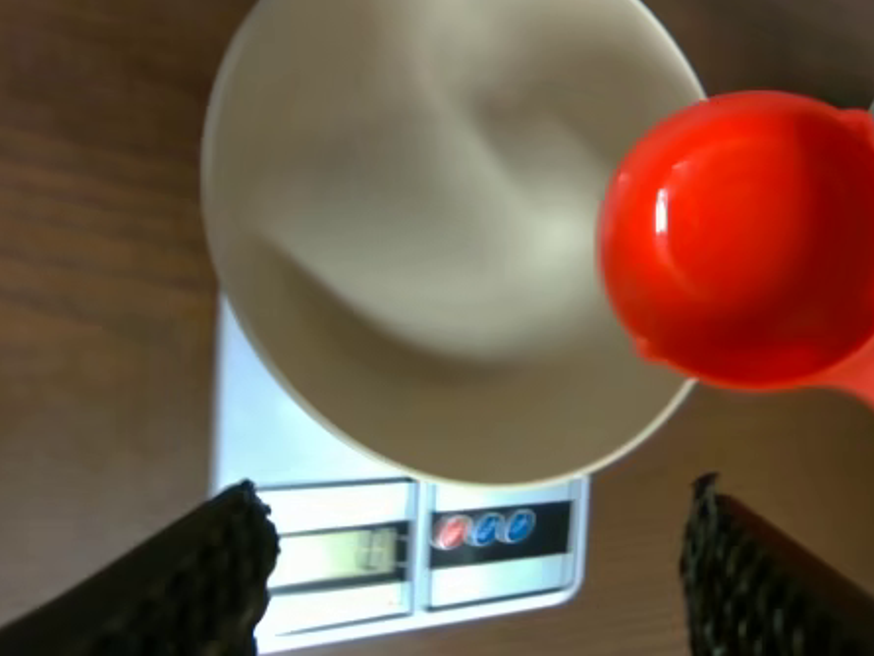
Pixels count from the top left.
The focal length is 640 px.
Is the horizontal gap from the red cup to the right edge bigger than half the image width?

no

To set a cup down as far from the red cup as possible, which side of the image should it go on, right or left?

left

